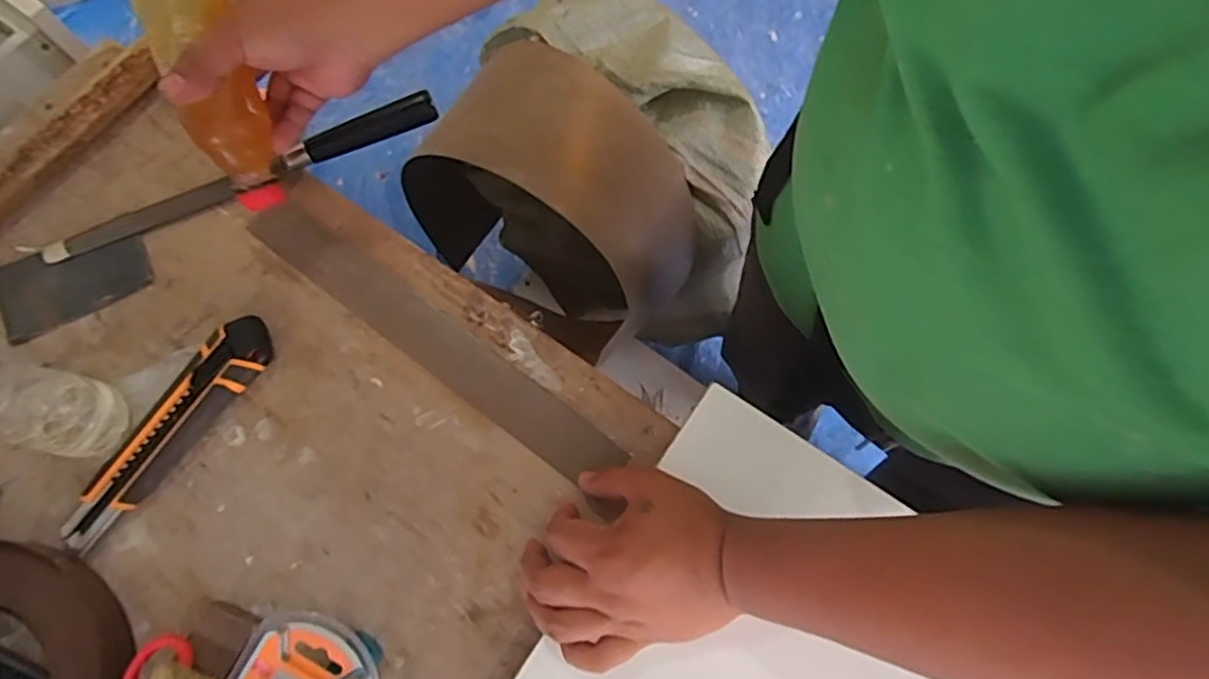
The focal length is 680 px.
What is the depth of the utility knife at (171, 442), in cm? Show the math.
Edges: (264, 324), (63, 544)
Real size parallel to the image plane ≈ 21.6 cm
Size in pixels = √((264 - 63)² + (544 - 324)²) = 298 px
Depth = focal length · real size / size in pixels = 680 · 21.6 / 298 = 49.3 cm
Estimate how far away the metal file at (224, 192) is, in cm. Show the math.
Edges: (39, 257), (434, 104)
Real size parallel to the image plane ≈ 34.3 cm
Size in pixels = √((434 - 39)² + (257 - 104)²) = 424 px
Depth = focal length · real size / size in pixels = 680 · 34.3 / 424 = 55.0 cm
